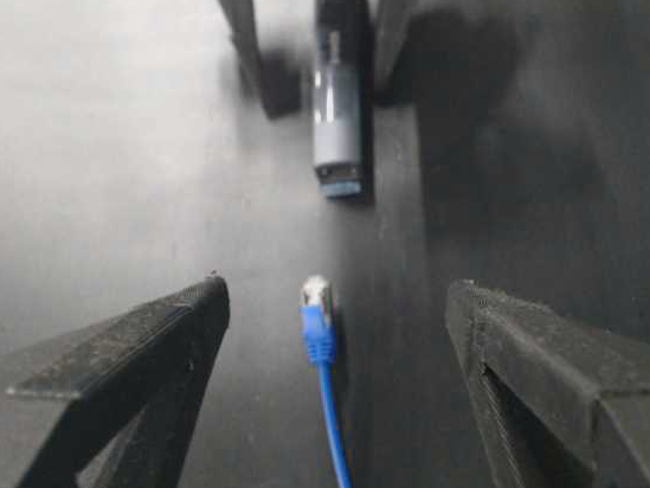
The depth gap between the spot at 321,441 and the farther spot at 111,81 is 0.09 m.
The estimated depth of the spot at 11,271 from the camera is 0.36 m.
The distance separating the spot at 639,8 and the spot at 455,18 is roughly 0.09 m.
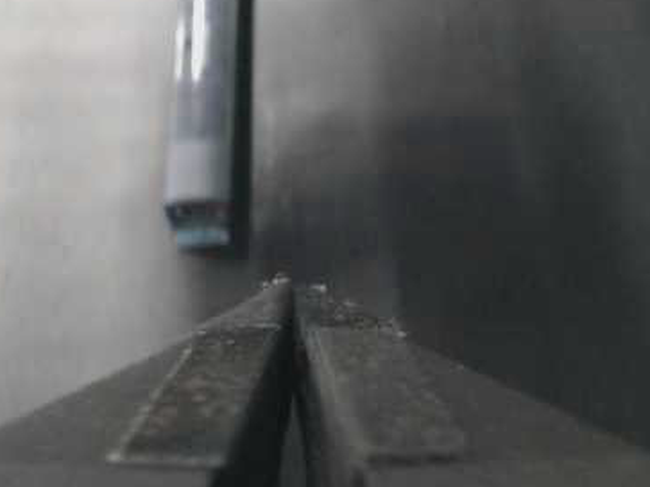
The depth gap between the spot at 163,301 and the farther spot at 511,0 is 0.07 m.
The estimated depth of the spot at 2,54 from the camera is 0.42 m.
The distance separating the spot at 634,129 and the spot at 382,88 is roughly 0.09 m.
